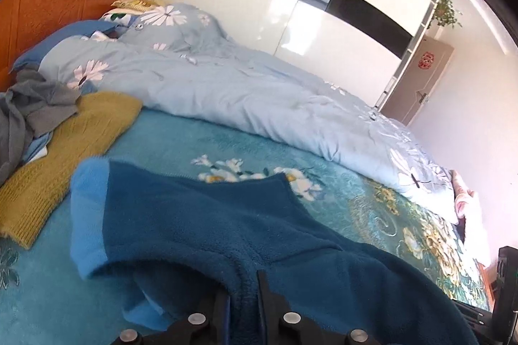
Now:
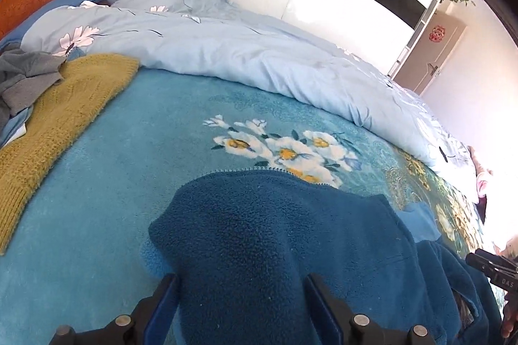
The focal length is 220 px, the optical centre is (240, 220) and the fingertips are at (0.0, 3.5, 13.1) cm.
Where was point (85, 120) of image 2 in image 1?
[99, 152]
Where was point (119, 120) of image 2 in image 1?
[125, 155]
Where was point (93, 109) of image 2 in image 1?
[105, 144]
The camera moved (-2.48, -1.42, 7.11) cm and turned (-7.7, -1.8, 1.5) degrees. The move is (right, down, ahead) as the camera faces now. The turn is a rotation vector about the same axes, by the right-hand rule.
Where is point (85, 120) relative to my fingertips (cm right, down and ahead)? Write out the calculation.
In image 1: (99, 152)
Lens distortion: too large to triangulate
Estimated depth ≈ 20.1 cm
Right of the camera ≈ -19.1 cm
Down from the camera ≈ -12.5 cm
From the fingertips = (right, down, depth) - fingertips = (-19.1, -12.5, 20.1) - (0.0, 3.5, 13.1) = (-19.1, -16.0, 7.0) cm
Would the fingertips close on that exact spot? no
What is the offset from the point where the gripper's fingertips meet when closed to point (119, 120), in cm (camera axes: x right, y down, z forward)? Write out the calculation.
In image 1: (125, 155)
Lens distortion: too large to triangulate
Estimated depth ≈ 23.1 cm
Right of the camera ≈ -15.6 cm
Down from the camera ≈ -13.0 cm
From the fingertips = (right, down, depth) - fingertips = (-15.6, -13.0, 23.1) - (0.0, 3.5, 13.1) = (-15.6, -16.5, 10.0) cm
Would the fingertips close on that exact spot? no
